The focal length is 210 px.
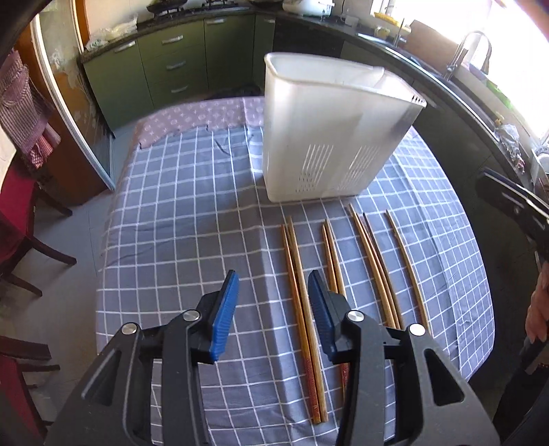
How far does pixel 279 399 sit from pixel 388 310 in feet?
0.496

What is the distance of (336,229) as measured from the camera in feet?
0.807

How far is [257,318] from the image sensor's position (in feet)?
0.638

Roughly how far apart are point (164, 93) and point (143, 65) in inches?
13.14

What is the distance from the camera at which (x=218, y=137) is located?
0.991 ft

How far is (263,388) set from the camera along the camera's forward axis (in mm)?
161

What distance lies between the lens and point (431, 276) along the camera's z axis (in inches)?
8.92

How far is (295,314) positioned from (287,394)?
0.285 feet

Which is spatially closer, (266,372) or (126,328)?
(126,328)

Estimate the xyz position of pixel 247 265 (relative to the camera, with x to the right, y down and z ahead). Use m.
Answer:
(-0.027, 0.043, 0.218)

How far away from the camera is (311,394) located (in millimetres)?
156

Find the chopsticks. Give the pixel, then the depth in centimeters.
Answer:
[302, 284], 21.2 centimeters

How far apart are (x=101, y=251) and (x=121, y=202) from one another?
2.87 inches

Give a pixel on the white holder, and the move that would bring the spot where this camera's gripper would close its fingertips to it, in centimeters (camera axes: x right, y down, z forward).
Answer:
[329,151], offset (5.2, -10.2, 5.0)

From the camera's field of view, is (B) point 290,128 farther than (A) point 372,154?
No

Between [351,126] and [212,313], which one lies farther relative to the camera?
[351,126]

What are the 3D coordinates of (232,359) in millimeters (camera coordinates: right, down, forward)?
(-39, 131, 173)

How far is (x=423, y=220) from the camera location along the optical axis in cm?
26.5

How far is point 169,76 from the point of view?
1.137m
